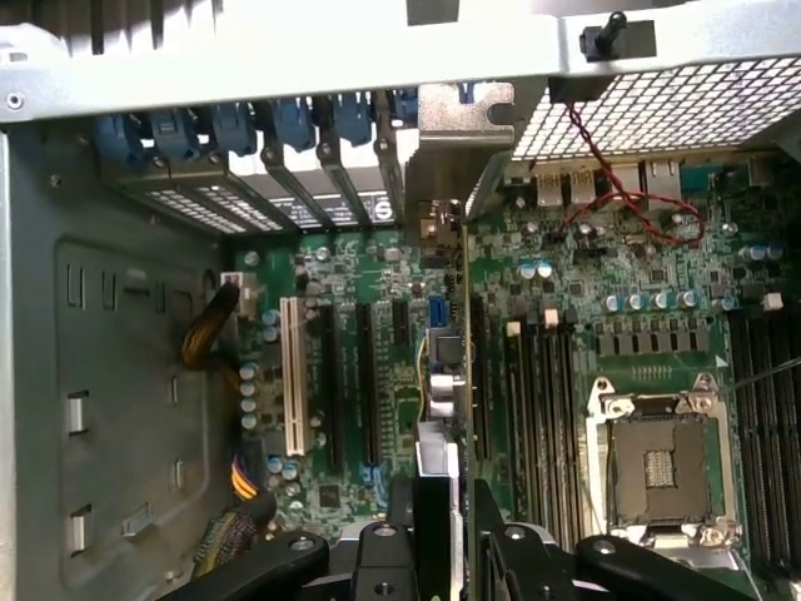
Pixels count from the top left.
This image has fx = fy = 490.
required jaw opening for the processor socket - 7.8 cm
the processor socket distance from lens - 26.8 cm
